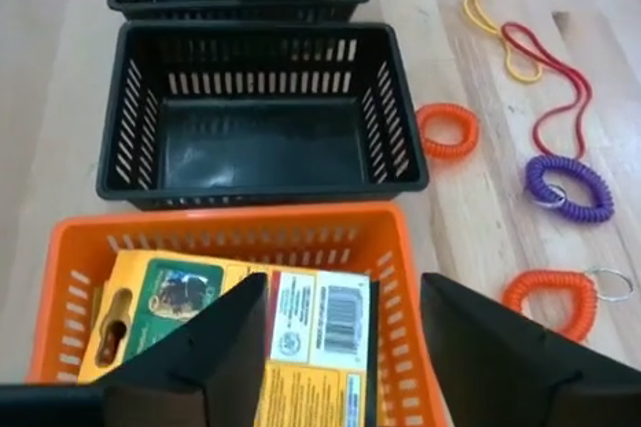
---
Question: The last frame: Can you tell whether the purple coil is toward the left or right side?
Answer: right

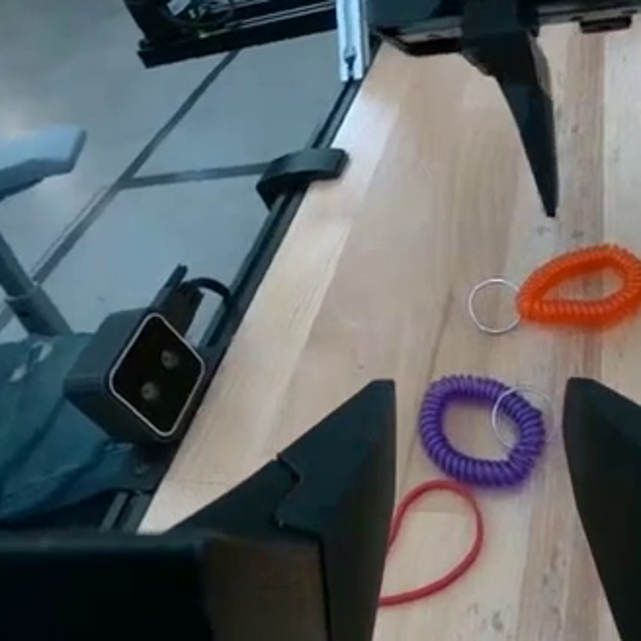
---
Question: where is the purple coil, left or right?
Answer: right

